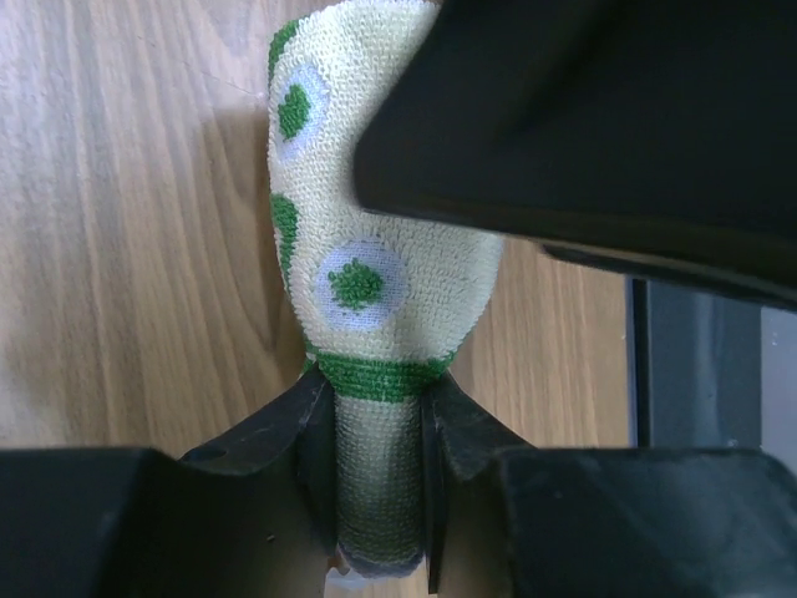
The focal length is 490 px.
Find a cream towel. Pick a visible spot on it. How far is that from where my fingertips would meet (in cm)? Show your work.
Where the fingertips would meet: at (382, 359), depth ≈ 14.9 cm
Cream towel: at (389, 292), depth ≈ 10.5 cm
Ahead = object depth - fingertip depth = 10.5 - 14.9 = -4.4 cm
Right of the fingertips ≈ 0.3 cm
Down from the fingertips ≈ -1.9 cm
Distance = √(ahead² + right² + down²) = √((-4.4)² + 0.3² + (-1.9)²) = 4.8 cm
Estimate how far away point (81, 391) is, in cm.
12.6
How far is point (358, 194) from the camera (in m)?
0.089
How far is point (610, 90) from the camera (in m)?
0.051
